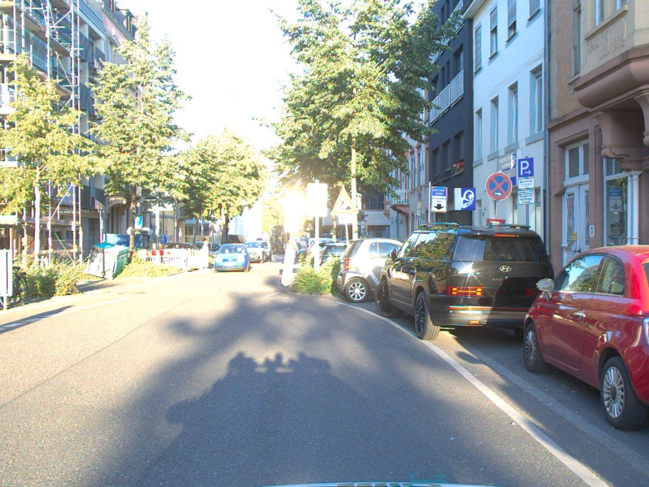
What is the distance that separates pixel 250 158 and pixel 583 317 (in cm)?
6912

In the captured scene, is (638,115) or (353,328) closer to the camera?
(353,328)

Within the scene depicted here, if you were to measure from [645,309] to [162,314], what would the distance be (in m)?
9.97

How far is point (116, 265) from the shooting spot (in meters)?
27.6

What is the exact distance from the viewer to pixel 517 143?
68.4 feet

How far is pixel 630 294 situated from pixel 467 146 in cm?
2174

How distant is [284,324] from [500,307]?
159 inches

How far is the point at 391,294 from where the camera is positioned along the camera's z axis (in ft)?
41.3

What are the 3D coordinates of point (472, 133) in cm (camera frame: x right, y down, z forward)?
(605, -428, 2645)

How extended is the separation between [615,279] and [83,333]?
8225mm

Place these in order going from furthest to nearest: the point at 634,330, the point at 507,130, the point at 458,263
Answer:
the point at 507,130, the point at 458,263, the point at 634,330

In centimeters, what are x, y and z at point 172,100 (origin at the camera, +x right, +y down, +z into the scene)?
(-701, -626, 3051)

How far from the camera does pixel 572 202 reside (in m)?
17.3

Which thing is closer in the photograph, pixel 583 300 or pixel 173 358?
pixel 583 300

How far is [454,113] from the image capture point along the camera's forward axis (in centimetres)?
2884

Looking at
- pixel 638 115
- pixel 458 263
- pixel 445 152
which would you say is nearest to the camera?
pixel 458 263

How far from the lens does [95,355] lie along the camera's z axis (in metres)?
8.72

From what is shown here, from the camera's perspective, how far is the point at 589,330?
6.13 m

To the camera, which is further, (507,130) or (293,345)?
(507,130)

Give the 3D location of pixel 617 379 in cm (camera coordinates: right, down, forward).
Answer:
(250, 110, 548)

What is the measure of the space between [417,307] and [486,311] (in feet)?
5.14

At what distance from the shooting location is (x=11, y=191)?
62.0 ft

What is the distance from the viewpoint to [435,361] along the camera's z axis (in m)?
8.38
